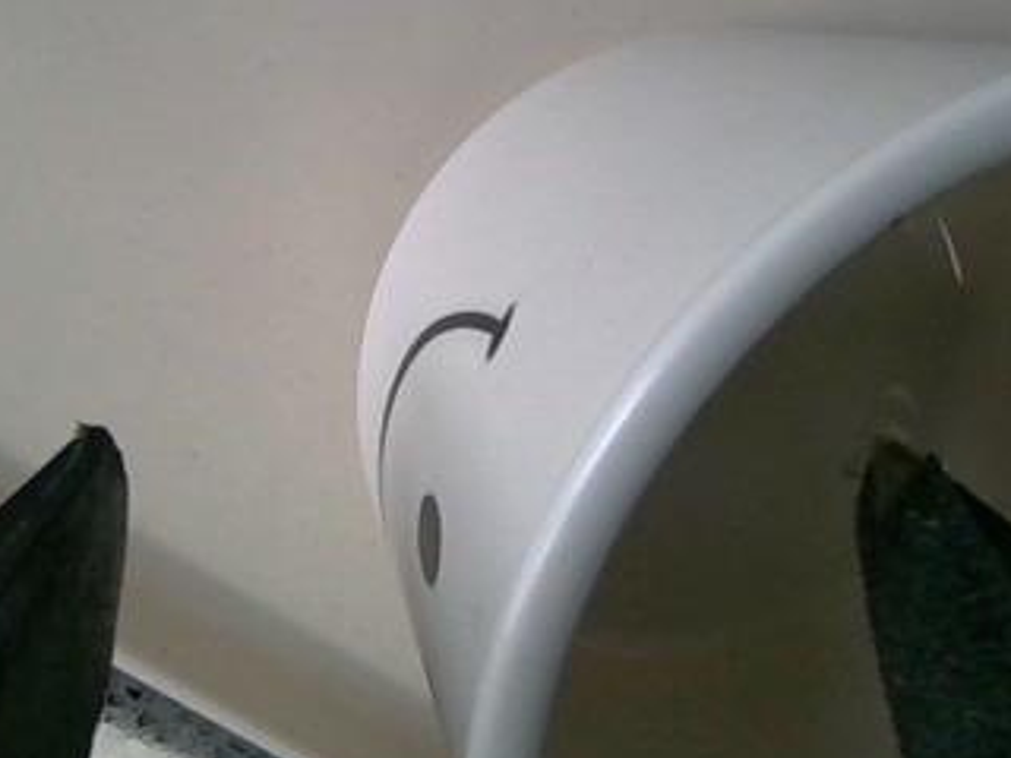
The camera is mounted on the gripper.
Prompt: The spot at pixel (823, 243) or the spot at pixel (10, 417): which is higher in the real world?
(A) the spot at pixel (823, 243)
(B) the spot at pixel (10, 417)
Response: (A) the spot at pixel (823, 243)

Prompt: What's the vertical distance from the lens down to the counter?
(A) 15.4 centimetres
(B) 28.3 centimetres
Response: (A) 15.4 centimetres

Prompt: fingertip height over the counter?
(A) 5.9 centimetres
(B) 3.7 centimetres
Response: (A) 5.9 centimetres

